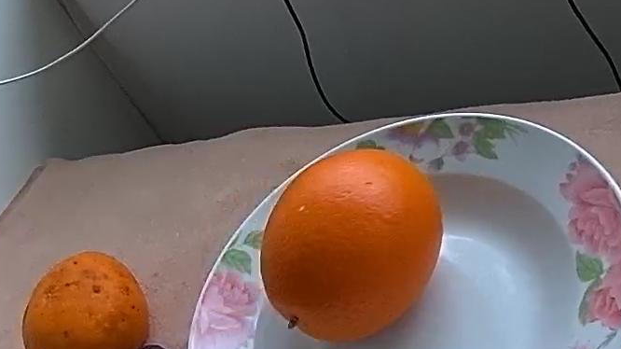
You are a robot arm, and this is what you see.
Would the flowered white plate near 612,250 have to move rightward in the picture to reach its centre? no
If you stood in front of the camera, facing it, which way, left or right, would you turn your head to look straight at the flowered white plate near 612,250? left
